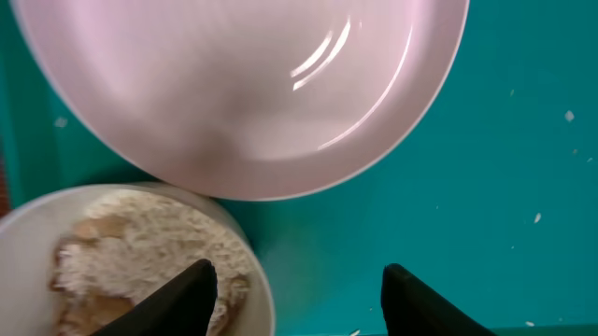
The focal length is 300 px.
Give the 3D distance separating the spot at (441, 315) and the spot at (122, 238). (in centimetres) Number only.
14.1
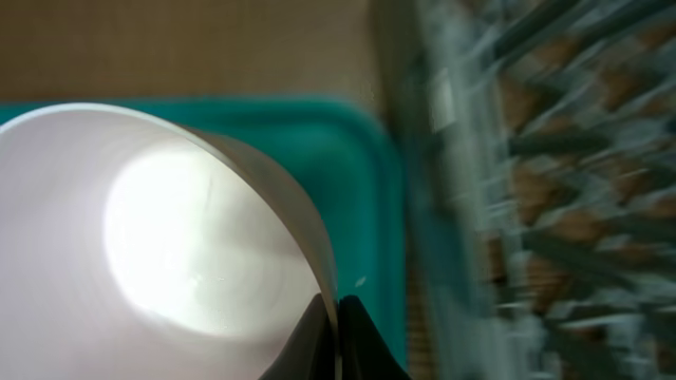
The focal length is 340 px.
Give the 3D distance separating the spot at (503, 146) and the spot at (483, 276). (in centimetres) Number only.
8.2
